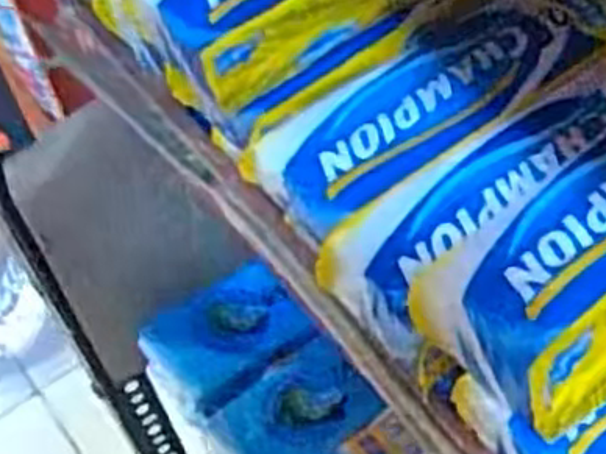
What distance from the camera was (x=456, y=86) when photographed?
0.358 metres

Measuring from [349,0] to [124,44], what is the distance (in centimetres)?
12.2

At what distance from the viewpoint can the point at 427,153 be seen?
34.1 cm

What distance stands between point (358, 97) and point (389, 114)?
14 millimetres

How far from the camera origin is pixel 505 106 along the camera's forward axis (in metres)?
0.349

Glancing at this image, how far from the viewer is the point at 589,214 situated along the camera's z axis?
28.2 centimetres

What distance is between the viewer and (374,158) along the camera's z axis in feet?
1.119

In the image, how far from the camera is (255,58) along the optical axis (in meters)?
0.340

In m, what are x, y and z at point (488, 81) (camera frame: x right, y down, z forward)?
(0.067, -0.052, 0.359)

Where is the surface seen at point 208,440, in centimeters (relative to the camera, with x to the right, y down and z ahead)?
(-5.5, 13.0, 63.5)

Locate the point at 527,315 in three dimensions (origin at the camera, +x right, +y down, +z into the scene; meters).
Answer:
(0.059, 0.023, 0.261)

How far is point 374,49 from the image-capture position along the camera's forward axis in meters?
0.367

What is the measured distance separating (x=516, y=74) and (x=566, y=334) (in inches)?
5.33

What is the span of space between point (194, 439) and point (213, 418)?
0.93 inches

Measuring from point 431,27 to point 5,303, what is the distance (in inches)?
31.12

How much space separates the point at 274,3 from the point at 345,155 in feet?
0.182

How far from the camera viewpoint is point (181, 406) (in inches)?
25.24

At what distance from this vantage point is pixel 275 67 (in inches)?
13.78
